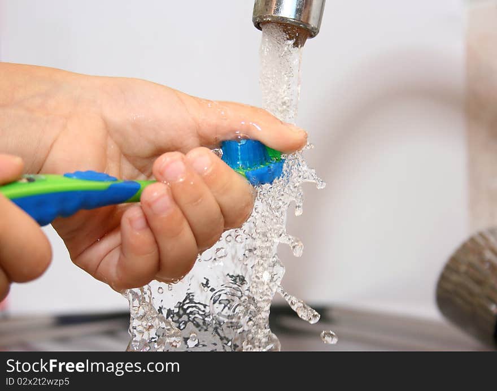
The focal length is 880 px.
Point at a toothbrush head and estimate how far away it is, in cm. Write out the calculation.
Location: (253, 160)
Edge pixels: (221, 146), (281, 173)
Apparent size = sqrt((281 - 221)^2 + (173 - 146)^2) = 66 px
True size ≈ 2.4 cm
Depth = focal length * true size / apparent size = 880 * 2.4 / 66 = 32.0 cm
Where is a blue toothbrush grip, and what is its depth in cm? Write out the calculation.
Location: (74, 201)
Edge pixels: (22, 209), (138, 190)
Apparent size = sqrt((138 - 22)^2 + (209 - 190)^2) = 118 px
True size ≈ 3.7 cm
Depth = focal length * true size / apparent size = 880 * 3.7 / 118 = 27.6 cm
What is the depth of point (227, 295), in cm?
35.9
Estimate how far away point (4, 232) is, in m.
0.257
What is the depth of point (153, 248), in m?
0.319
